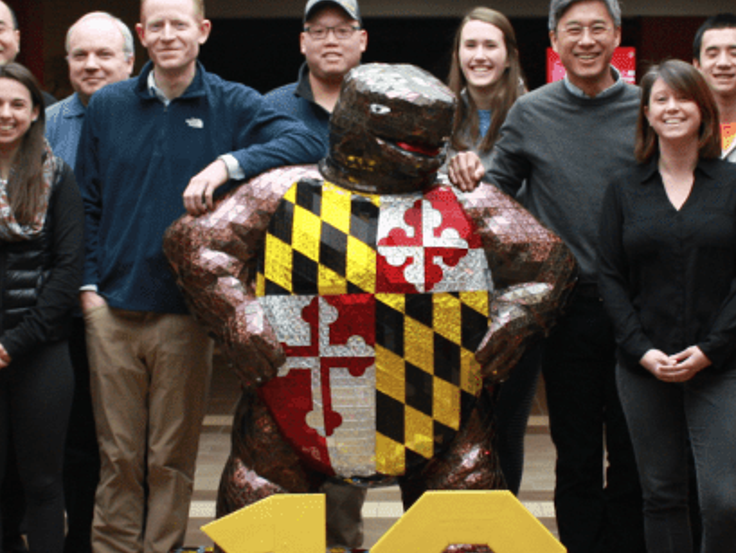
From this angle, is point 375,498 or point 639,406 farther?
point 375,498

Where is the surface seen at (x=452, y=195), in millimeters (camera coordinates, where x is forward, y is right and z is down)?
(3491, 207, -198)

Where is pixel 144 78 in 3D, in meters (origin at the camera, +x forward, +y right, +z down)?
(3.85, -0.59, -0.53)

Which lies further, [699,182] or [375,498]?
[375,498]

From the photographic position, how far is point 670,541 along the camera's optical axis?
3.41 metres

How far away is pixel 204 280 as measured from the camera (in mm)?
3448

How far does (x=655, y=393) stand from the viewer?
3378 mm

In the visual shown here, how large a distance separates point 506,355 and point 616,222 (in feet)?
1.36

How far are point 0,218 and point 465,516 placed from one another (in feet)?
4.51

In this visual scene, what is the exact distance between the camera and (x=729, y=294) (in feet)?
10.9

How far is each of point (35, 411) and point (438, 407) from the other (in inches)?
41.2

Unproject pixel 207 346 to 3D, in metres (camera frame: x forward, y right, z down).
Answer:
(3.84, -0.43, 0.19)

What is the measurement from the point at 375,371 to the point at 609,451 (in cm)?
77

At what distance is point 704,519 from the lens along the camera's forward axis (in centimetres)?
338

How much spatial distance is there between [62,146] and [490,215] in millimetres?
1366

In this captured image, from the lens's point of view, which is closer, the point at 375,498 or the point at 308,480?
the point at 308,480

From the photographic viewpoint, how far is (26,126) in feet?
12.1

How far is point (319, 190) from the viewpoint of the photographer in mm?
3473

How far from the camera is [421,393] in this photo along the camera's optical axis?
11.3 ft

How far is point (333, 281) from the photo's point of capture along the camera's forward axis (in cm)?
340

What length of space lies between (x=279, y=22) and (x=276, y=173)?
1089cm
